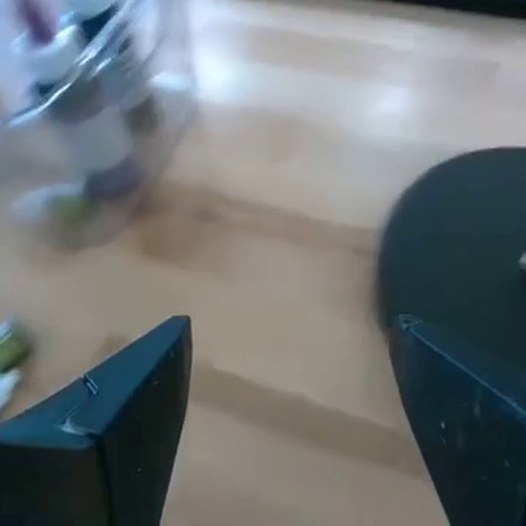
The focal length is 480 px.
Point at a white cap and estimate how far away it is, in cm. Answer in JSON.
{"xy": [51, 57], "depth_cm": 21.7}
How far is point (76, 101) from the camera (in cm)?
23.2
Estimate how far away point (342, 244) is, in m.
0.267
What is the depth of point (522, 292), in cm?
21.4
